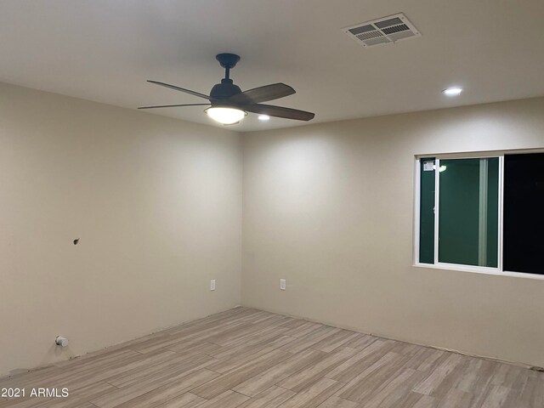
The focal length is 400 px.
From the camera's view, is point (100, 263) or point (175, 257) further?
point (175, 257)

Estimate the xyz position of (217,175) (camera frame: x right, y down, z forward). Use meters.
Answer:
(-0.73, -0.38, 5.35)

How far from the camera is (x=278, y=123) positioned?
16.2 feet

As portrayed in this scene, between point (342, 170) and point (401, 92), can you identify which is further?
point (342, 170)

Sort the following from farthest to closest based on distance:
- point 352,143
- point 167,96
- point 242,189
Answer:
point 242,189, point 352,143, point 167,96

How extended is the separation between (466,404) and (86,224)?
3649 mm

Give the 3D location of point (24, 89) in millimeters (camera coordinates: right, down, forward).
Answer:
(-2132, -983, 3441)

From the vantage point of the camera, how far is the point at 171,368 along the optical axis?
360cm

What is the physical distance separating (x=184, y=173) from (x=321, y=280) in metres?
2.16

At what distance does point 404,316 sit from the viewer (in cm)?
438

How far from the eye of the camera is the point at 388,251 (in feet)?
14.7

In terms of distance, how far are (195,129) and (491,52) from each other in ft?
11.1

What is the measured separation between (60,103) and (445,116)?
3753mm

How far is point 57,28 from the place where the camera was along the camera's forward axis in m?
2.26

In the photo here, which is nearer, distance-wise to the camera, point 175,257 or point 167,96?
point 167,96

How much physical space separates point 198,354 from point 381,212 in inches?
97.6

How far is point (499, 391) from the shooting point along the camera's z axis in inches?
127

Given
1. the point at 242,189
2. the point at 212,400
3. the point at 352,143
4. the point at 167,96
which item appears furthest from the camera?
the point at 242,189

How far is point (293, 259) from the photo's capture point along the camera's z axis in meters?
5.24

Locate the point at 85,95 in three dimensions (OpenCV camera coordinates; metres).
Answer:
(-1.74, -1.01, 3.73)

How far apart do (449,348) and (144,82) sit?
3.87 metres

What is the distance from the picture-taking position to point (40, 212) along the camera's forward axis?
3580mm

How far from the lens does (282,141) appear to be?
531 cm
